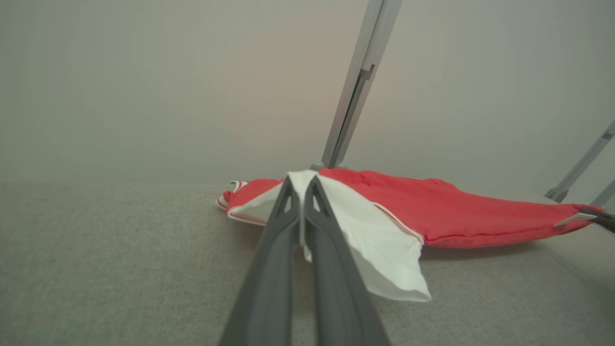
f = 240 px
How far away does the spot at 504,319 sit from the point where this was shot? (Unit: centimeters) Around 20.0 centimeters.
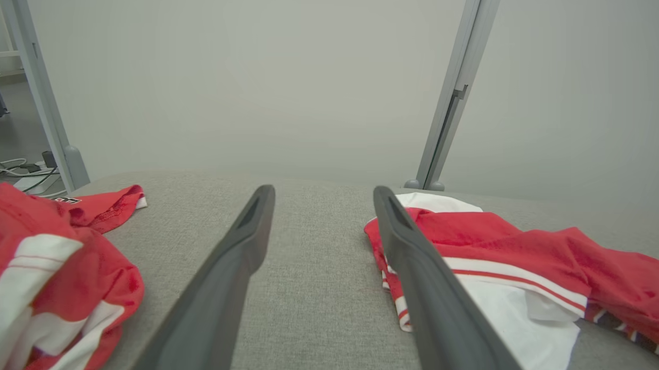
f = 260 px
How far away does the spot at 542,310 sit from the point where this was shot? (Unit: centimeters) Around 19.9 centimeters.
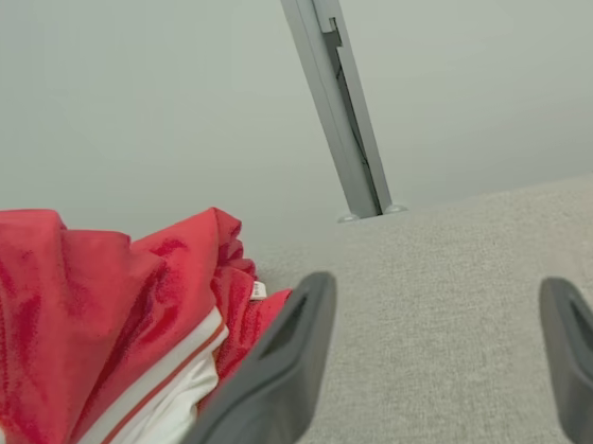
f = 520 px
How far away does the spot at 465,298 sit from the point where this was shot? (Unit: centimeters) Around 28.4 centimeters.
